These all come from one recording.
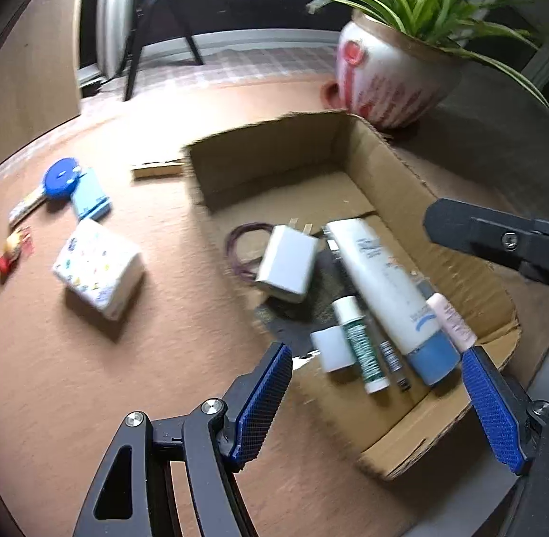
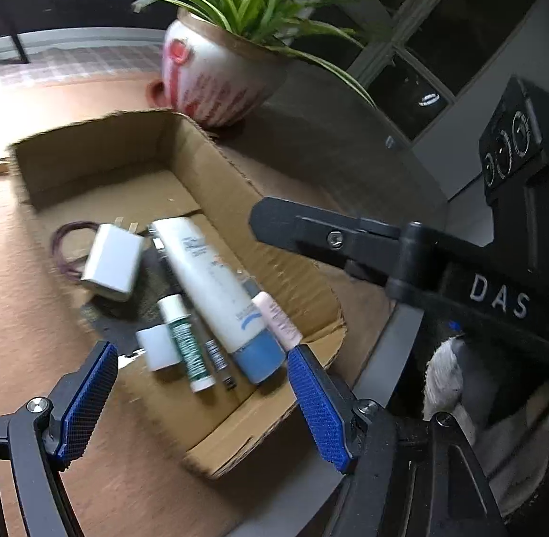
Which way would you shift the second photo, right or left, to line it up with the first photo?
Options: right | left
right
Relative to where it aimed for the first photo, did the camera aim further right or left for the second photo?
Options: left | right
right
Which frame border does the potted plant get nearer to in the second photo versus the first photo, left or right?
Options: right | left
left
